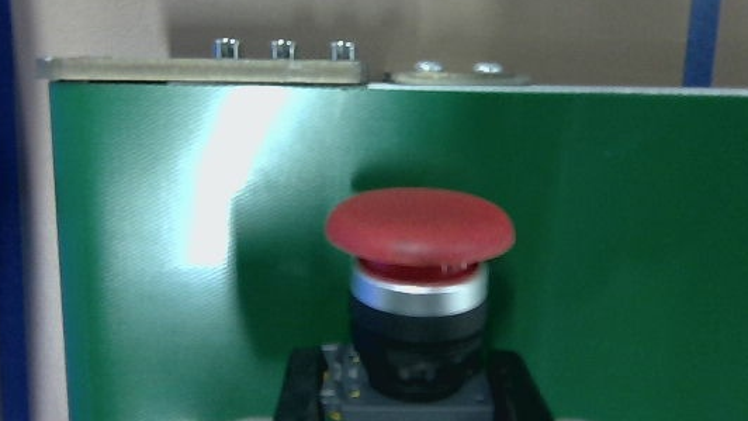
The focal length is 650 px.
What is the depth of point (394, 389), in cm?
13.1
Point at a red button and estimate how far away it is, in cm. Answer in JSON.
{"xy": [408, 234], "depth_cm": 12.9}
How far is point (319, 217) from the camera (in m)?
0.162
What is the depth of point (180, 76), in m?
0.155
